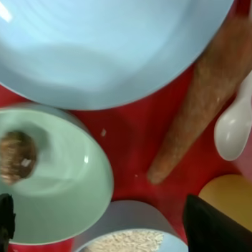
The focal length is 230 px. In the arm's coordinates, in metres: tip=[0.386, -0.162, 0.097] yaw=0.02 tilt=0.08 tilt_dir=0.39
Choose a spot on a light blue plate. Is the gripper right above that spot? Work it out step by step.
Light blue plate: at (85, 43)
Where the gripper would land: (89, 113)
Error right in the picture ≈ -0.002 m
Error up in the picture ≈ 0.054 m
Picture right, in the arm's axes = (cos(yaw), sin(yaw)) = (cos(0.02), sin(0.02)) = (1.000, 0.020)
Picture up, in the arm's axes = (-sin(yaw), cos(yaw)) = (-0.020, 1.000)
Move = error right × picture right + error up × picture up = -0.002 × (1.000, 0.020) + 0.054 × (-0.020, 1.000) = (-0.003, 0.054) m
Goal = tip + move = (0.386, -0.162) + (-0.003, 0.054) = (0.383, -0.108) m
Distance to move = √((-0.003)² + 0.054²) = 0.054 m
Lined up (within 0.02 m)? 0.054 ≥ 0.02, so no
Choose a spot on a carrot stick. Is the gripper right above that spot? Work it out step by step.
Carrot stick: at (207, 94)
Where the gripper would land: (89, 113)
Error right in the picture ≈ 0.079 m
Error up in the picture ≈ 0.024 m
Picture right, in the arm's axes = (cos(yaw), sin(yaw)) = (cos(0.02), sin(0.02)) = (1.000, 0.020)
Picture up, in the arm's axes = (-sin(yaw), cos(yaw)) = (-0.020, 1.000)
Move = error right × picture right + error up × picture up = 0.079 × (1.000, 0.020) + 0.024 × (-0.020, 1.000) = (0.079, 0.026) m
Goal = tip + move = (0.386, -0.162) + (0.079, 0.026) = (0.465, -0.136) m
Distance to move = √(0.079² + 0.026²) = 0.083 m
Lined up (within 0.02 m)? 0.083 ≥ 0.02, so no
